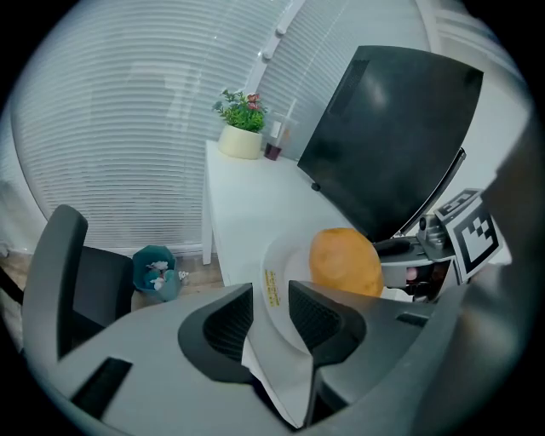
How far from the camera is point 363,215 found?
247 millimetres

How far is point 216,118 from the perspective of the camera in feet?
1.15

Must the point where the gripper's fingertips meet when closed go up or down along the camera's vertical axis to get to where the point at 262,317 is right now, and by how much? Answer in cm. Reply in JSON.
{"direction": "down", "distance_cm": 4.0}

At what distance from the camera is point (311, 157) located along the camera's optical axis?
0.36 m

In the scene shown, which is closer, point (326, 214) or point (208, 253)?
point (326, 214)

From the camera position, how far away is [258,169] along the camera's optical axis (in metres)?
0.32

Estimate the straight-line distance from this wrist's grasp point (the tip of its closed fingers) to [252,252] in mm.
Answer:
44

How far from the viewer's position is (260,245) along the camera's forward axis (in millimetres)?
149

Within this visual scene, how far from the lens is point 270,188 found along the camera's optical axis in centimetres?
26.7

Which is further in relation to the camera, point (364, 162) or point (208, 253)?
point (208, 253)

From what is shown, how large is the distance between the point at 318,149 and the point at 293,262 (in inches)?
13.11

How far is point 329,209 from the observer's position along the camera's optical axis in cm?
31.2

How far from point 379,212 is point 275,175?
0.26m

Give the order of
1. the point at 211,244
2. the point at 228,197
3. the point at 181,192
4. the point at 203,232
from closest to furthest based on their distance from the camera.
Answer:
the point at 228,197 → the point at 181,192 → the point at 203,232 → the point at 211,244

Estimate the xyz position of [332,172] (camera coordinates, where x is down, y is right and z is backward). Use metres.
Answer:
(-0.119, 0.154, -0.305)

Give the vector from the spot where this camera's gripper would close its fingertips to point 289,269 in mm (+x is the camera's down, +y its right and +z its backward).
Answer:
(5, 11, -29)

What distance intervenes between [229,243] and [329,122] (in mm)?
390

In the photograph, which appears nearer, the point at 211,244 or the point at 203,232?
the point at 203,232

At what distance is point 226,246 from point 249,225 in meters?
0.04

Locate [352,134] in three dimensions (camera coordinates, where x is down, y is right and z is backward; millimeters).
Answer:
(-201, 189, -245)

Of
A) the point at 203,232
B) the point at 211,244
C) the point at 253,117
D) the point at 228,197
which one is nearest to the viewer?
the point at 228,197

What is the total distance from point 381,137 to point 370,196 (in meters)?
0.13

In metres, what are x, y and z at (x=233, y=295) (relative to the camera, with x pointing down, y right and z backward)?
(0.054, -0.028, -0.081)

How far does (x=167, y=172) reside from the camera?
397 millimetres

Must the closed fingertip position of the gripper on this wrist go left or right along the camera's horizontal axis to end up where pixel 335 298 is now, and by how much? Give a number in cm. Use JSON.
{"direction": "right", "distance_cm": 3.2}

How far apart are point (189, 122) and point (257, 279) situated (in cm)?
50.0

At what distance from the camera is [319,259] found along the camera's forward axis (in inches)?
4.75
